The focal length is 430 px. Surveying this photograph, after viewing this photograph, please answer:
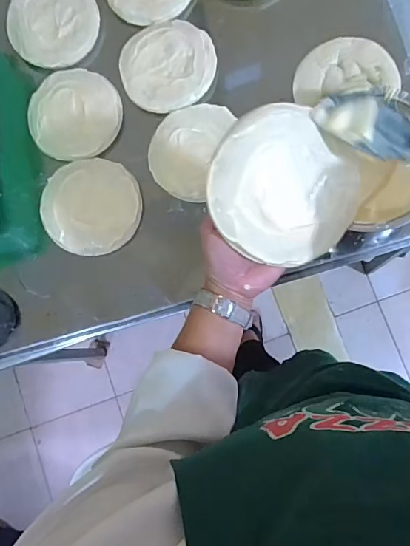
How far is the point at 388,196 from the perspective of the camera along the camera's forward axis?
1.908 ft

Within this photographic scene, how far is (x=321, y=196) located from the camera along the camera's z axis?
0.417 m

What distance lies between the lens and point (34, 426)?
149.0 centimetres

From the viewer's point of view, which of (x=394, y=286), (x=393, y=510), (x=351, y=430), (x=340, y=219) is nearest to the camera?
(x=393, y=510)

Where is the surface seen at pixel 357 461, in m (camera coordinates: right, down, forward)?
(0.081, 0.101, 0.218)

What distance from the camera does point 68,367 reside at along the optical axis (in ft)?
4.837

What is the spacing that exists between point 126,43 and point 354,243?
19.18 inches

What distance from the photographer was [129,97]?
2.328 feet

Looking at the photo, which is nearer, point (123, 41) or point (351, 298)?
point (123, 41)

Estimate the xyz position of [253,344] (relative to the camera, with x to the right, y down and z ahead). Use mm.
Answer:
(153, 226, 1318)

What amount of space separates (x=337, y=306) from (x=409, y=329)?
244 mm

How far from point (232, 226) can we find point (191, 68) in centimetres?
40.1

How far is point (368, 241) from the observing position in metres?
0.619

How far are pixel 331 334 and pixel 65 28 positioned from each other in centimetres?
109.0

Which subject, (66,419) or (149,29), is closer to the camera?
(149,29)

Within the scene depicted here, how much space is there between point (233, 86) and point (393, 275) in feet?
2.512

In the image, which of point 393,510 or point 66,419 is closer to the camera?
point 393,510

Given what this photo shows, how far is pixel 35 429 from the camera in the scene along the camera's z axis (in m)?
1.492

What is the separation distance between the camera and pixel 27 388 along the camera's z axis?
4.899 feet

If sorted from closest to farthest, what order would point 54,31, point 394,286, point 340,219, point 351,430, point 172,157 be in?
point 351,430, point 340,219, point 172,157, point 54,31, point 394,286

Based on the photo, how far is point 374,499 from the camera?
18.7 centimetres

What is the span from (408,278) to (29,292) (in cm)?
115.1

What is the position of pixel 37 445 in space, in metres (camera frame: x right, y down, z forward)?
(-0.576, 0.600, 1.493)
